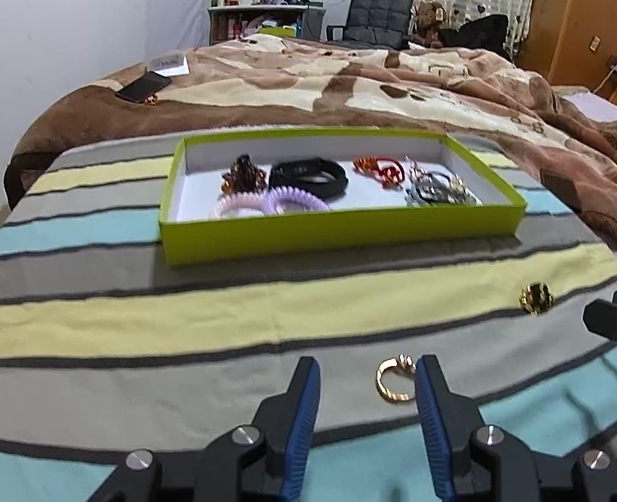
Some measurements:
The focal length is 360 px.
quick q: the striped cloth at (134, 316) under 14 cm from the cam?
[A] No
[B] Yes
A
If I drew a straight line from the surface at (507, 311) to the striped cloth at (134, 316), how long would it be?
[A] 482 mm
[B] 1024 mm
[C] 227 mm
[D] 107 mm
C
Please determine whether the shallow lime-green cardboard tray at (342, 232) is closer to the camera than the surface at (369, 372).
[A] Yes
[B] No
B
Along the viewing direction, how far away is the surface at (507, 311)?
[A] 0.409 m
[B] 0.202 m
B
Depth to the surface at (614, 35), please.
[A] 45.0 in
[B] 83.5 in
A
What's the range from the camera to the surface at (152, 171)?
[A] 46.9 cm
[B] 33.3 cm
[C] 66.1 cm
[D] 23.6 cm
B
